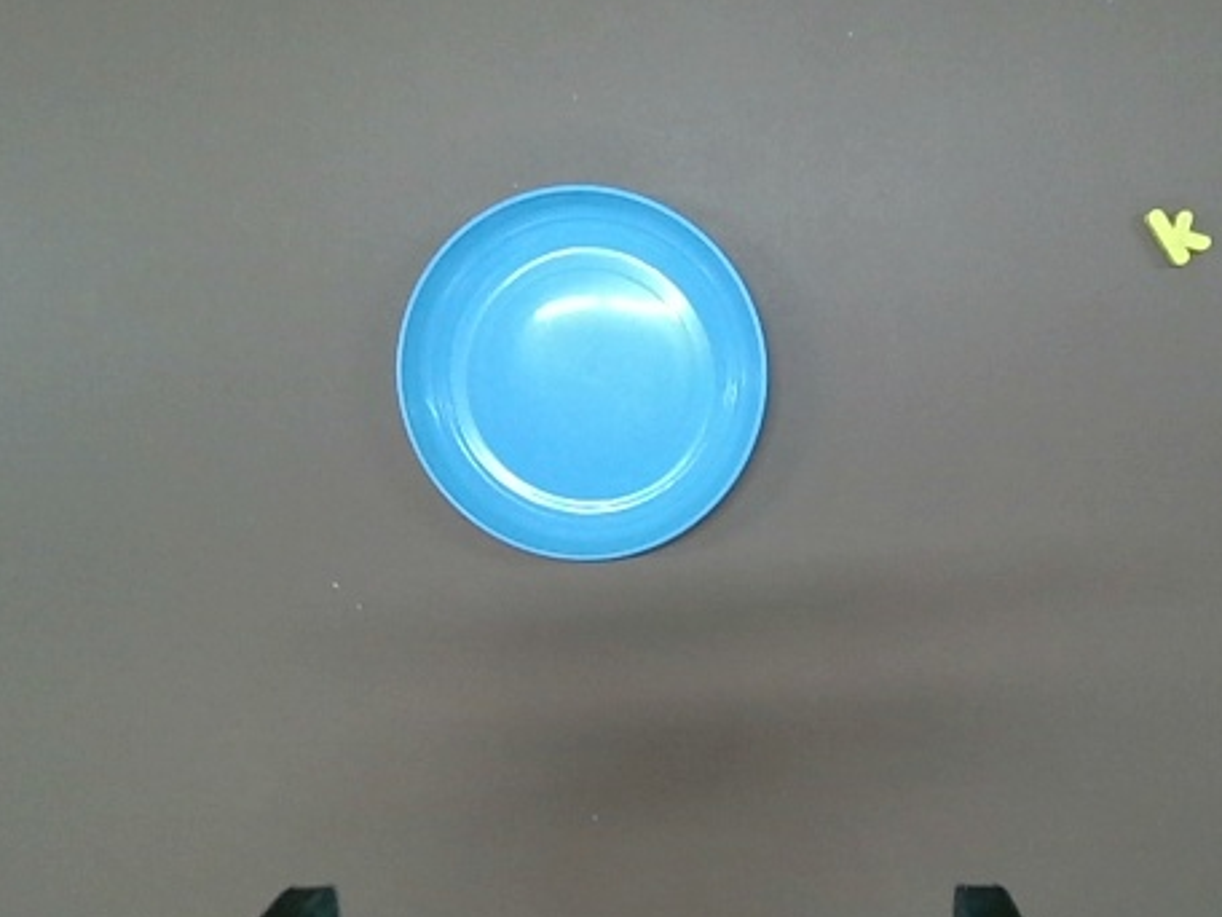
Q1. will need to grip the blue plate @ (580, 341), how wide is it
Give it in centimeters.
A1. approximately 19.9 cm

